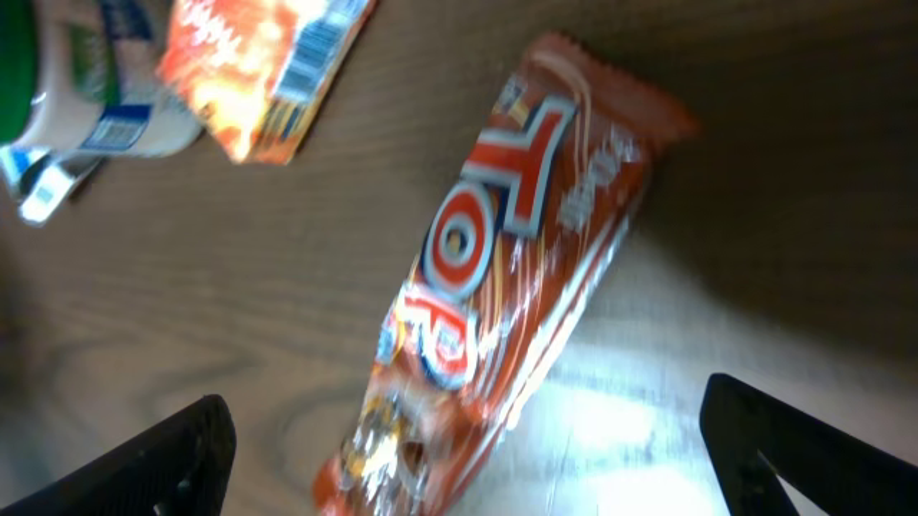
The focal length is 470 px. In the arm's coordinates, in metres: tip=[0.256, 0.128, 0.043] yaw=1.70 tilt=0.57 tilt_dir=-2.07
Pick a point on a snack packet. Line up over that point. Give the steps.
Snack packet: pixel (256, 50)
Spot straight below the gripper: (507, 378)
Offset right in the image ~ -0.079 m
Offset up in the image ~ 0.091 m
Image right, in the arm's axes = (cos(yaw), sin(yaw)) = (cos(1.70), sin(1.70)) = (-0.129, 0.992)
Image up, in the arm's axes = (-sin(yaw), cos(yaw)) = (-0.992, -0.129)
Move = offset right * image right + offset up * image up = -0.079 * (-0.129, 0.992) + 0.091 * (-0.992, -0.129) = (-0.080, -0.090) m
Goal = tip + move = (0.256, 0.128) + (-0.080, -0.090) = (0.176, 0.038) m
Length of the move = sqrt((-0.080)**2 + (-0.090)**2) = 0.120 m
Lined up before the move (within 0.02 m)? 0.120 >= 0.02, so no
